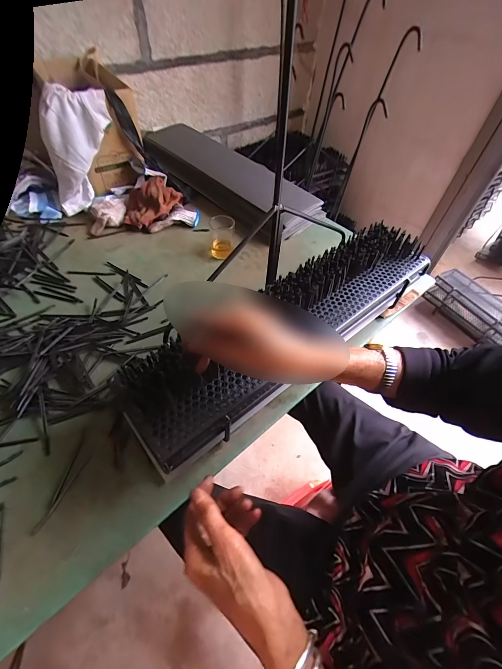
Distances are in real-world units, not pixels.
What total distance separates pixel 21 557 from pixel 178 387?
0.866 ft

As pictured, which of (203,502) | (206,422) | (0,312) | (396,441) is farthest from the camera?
(0,312)

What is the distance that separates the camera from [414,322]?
1.436 metres

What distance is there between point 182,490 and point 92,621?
2.207 feet

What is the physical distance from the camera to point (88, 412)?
464mm

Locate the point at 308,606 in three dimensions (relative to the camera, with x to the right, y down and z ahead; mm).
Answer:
(67, 321, 357)

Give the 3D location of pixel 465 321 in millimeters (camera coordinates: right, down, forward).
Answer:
(982, -58, 1389)

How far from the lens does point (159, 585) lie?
0.806 meters

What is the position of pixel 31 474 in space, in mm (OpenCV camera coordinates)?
(-300, 191, 414)

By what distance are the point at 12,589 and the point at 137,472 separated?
165 millimetres

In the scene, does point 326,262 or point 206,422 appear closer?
point 206,422

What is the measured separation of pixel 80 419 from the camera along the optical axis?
0.457 metres

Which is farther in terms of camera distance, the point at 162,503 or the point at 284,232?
the point at 284,232

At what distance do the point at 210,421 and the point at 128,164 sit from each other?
2.472ft

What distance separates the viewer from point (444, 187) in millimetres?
1969

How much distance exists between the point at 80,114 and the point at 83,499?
0.782 metres

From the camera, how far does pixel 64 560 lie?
0.357 m

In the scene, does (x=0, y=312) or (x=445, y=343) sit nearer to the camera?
(x=0, y=312)

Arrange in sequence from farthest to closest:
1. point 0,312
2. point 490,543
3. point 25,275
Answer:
point 25,275 → point 0,312 → point 490,543

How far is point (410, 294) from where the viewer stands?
64.8 cm

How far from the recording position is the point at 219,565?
0.879 feet

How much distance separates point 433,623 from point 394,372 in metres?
0.231

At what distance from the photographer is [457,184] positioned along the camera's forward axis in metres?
1.177
